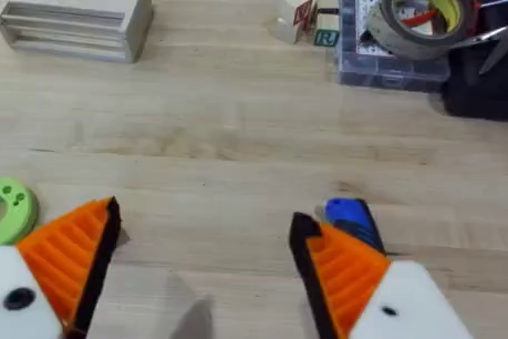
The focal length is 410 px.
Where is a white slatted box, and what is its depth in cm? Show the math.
Location: (73, 22)
Edges: (0, 31), (146, 31)
Size in pixels = 146 - 0 = 146 px
Real size: about 19.7 cm
Distance = focal length * real size / size in pixels = 410 * 19.7 / 146 = 55.3 cm
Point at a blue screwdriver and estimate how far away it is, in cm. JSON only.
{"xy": [351, 216], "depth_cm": 40.8}
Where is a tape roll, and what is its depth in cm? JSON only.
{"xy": [417, 22], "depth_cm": 51.5}
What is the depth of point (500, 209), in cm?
44.3
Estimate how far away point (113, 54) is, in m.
0.553
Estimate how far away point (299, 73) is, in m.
0.539
